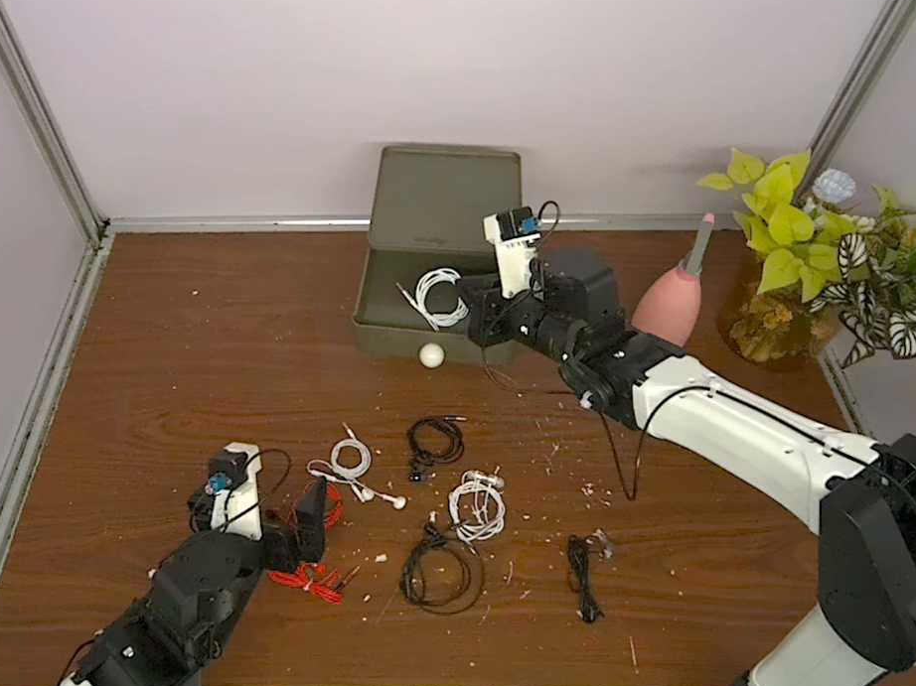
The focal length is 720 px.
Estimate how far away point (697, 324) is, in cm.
104.9
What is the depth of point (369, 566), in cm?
87.2
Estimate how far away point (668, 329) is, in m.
1.045
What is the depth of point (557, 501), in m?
0.924
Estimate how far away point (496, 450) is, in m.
0.981
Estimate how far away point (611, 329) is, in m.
0.678
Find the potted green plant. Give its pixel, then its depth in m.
(785, 308), 0.962 m
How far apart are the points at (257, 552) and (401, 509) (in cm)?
24.3
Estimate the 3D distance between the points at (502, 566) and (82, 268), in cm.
86.0
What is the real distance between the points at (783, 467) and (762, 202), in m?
0.520
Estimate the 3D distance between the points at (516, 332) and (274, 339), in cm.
45.7
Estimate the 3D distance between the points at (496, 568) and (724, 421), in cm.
41.6
